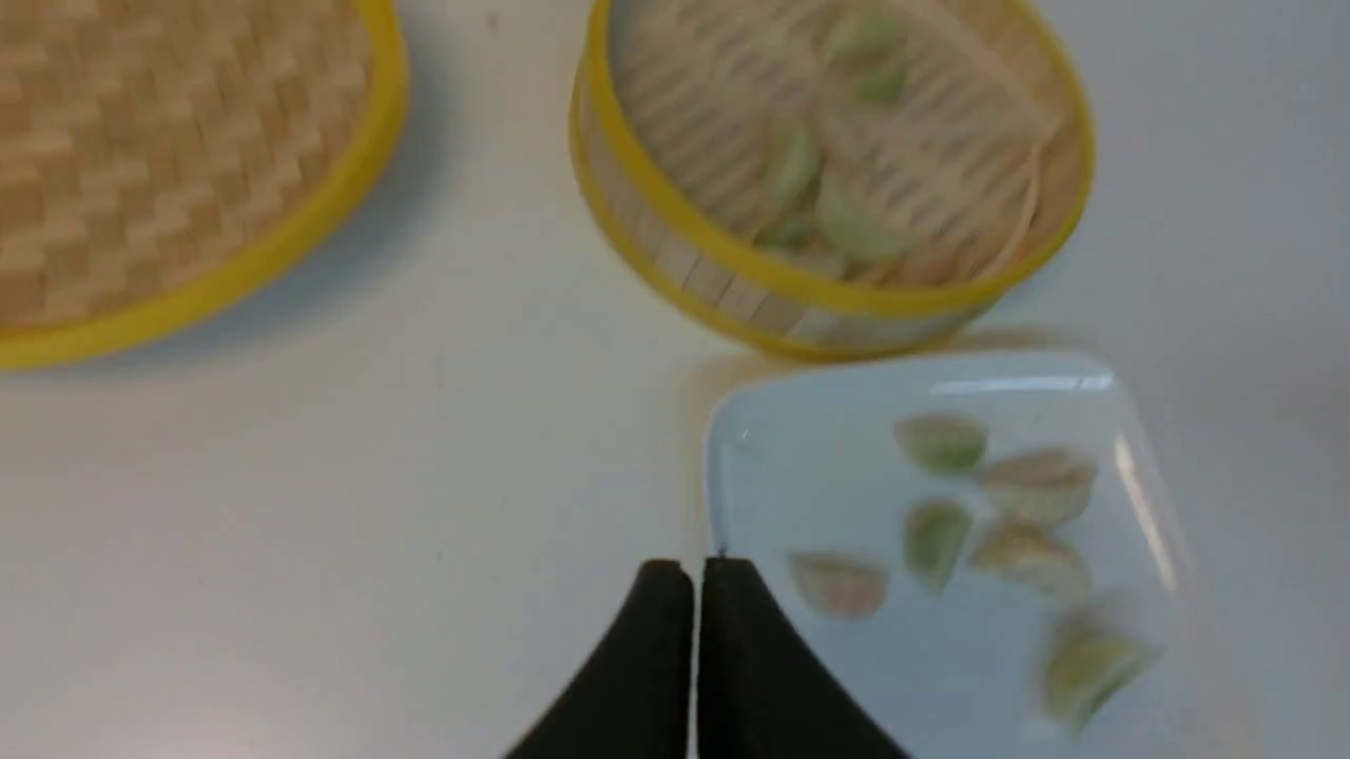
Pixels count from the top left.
> Set the gripper width for the small pale green dumpling at pixel 940,523: how wide is it?
Approximately 2.8 centimetres.
